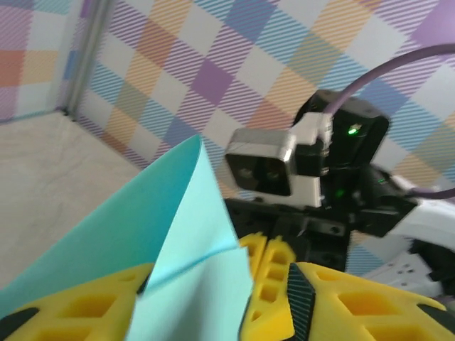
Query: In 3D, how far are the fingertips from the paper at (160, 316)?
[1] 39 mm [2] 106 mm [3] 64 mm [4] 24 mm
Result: 4
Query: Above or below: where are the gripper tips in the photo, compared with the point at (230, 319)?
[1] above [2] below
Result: 1
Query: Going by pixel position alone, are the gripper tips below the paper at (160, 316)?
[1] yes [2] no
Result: 2
